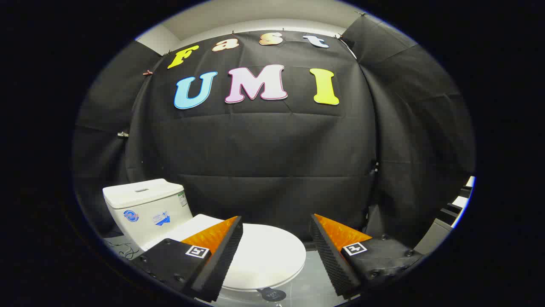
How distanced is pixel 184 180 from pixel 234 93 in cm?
65.7

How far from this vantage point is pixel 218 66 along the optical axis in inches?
27.59

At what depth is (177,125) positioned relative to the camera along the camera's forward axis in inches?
27.33

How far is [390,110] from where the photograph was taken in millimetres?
564

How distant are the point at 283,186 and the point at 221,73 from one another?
91.2 centimetres

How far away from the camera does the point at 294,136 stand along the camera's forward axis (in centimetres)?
71.8

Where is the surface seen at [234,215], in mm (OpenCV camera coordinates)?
(-236, 370, 710)

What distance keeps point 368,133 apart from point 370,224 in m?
0.680

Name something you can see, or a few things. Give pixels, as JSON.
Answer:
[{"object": "small dark round disc", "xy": [272, 294]}, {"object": "lid", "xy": [264, 253]}]

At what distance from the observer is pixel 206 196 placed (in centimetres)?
70.0

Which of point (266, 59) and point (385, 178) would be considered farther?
point (266, 59)

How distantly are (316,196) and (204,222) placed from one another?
0.579m

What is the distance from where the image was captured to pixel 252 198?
71.2cm

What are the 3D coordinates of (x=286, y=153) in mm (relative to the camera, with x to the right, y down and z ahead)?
(54, -35, 718)

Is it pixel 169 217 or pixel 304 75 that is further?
pixel 304 75

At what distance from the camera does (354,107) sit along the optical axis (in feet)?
2.344

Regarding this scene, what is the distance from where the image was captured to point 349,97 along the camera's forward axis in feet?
2.343

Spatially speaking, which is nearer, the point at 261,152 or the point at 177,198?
the point at 177,198
